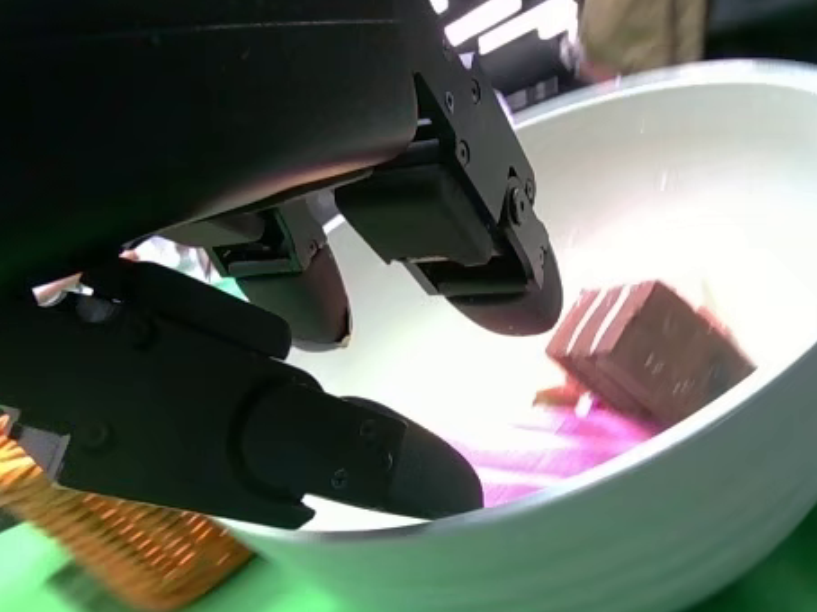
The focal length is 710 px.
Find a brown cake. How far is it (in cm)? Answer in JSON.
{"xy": [646, 346], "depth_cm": 20.3}
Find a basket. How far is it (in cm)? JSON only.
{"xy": [96, 522], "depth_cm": 25.5}
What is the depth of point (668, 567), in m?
0.138
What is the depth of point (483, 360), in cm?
30.1
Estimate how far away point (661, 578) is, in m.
0.139
